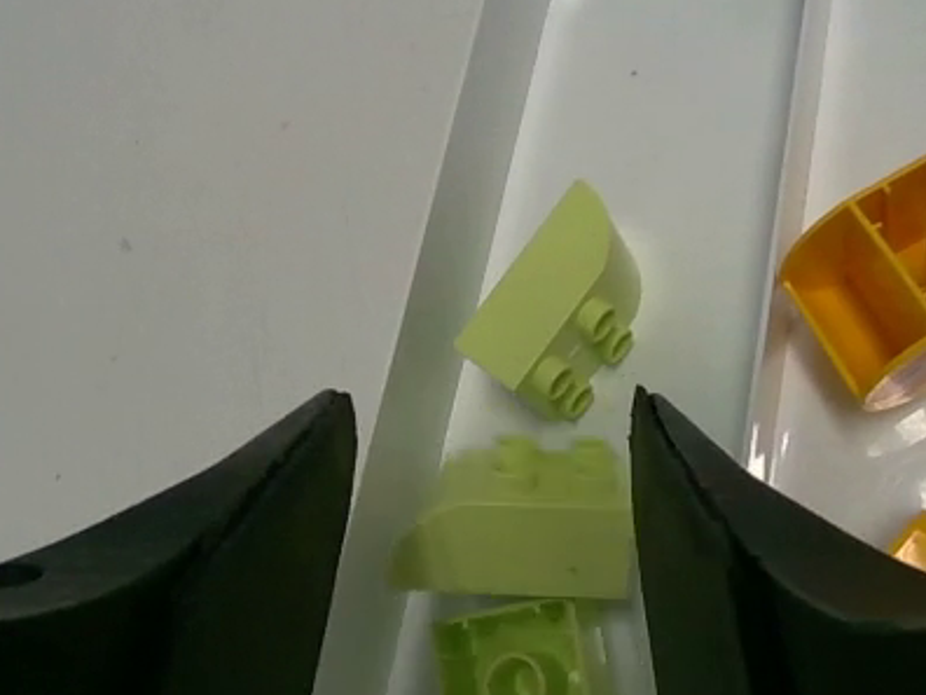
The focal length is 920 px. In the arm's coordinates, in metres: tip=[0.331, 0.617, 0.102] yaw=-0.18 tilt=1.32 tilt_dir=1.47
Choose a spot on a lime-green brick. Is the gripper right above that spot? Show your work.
Lime-green brick: pixel (524, 520)
Where the gripper would land: (576, 487)
Gap right in the picture: about -0.010 m
Gap up in the picture: about -0.007 m
Picture right, in the arm's axes = (cos(yaw), sin(yaw)) = (cos(-0.18), sin(-0.18)) = (0.984, -0.179)
Picture up, in the arm's axes = (-sin(yaw), cos(yaw)) = (0.179, 0.984)
Move = gap right * picture right + gap up * picture up = -0.010 * (0.984, -0.179) + (-0.007) * (0.179, 0.984) = (-0.011, -0.005) m
Goal = tip + move = (0.331, 0.617) + (-0.011, -0.005) = (0.320, 0.612) m
Distance to move = sqrt((-0.011)^2 + (-0.005)^2) = 0.012 m
Lined up (within 0.02 m)? 0.012 < 0.02, so yes
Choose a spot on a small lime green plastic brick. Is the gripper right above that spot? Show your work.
Small lime green plastic brick: pixel (553, 324)
Where the gripper would land: (576, 487)
Gap right in the picture: about -0.002 m
Gap up in the picture: about 0.034 m
Picture right, in the arm's axes = (cos(yaw), sin(yaw)) = (cos(-0.18), sin(-0.18)) = (0.984, -0.179)
Picture up, in the arm's axes = (-sin(yaw), cos(yaw)) = (0.179, 0.984)
Move = gap right * picture right + gap up * picture up = -0.002 * (0.984, -0.179) + 0.034 * (0.179, 0.984) = (0.004, 0.034) m
Goal = tip + move = (0.331, 0.617) + (0.004, 0.034) = (0.335, 0.651) m
Distance to move = sqrt(0.004^2 + 0.034^2) = 0.034 m
Lined up (within 0.02 m)? 0.034 >= 0.02, so no
